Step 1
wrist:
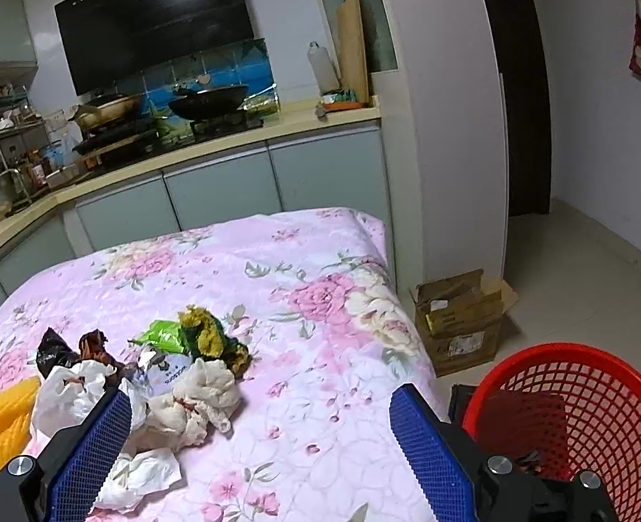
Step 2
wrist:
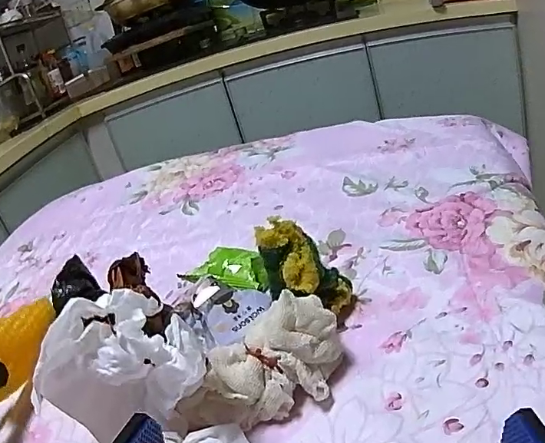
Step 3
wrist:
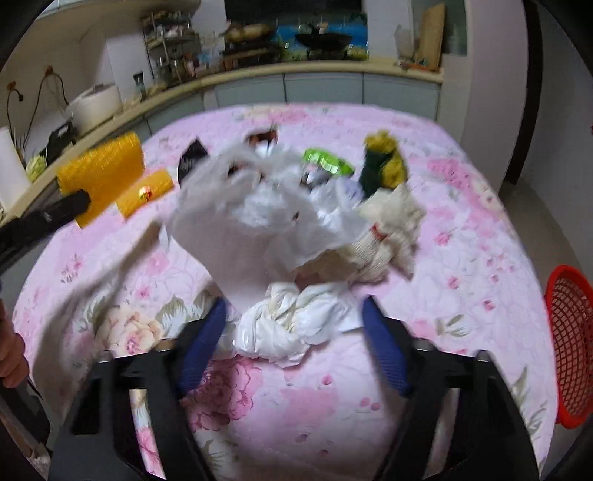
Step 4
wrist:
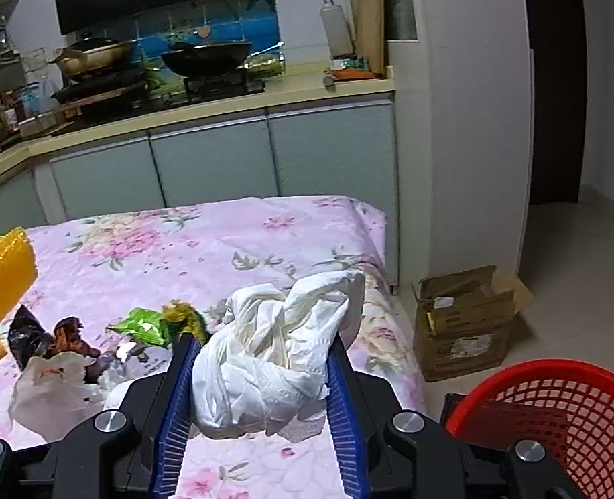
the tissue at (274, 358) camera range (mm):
105
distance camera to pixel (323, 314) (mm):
116
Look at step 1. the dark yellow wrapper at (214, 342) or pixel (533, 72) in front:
dark yellow wrapper at (214, 342)
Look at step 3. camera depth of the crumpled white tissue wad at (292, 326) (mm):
111
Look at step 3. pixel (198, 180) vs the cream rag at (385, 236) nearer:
pixel (198, 180)
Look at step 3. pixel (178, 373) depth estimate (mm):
63
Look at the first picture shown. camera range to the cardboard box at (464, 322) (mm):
1015
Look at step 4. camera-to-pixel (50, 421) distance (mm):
219
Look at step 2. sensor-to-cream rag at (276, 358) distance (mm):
219
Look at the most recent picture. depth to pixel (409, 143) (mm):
1124
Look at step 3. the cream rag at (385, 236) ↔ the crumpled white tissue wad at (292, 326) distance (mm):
74
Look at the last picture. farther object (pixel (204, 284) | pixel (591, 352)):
pixel (591, 352)
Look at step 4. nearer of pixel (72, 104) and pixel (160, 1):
pixel (72, 104)
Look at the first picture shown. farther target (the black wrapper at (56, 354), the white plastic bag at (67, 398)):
black wrapper
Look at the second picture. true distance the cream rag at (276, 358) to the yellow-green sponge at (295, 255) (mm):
60
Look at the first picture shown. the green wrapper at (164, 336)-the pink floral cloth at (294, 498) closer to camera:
pink floral cloth
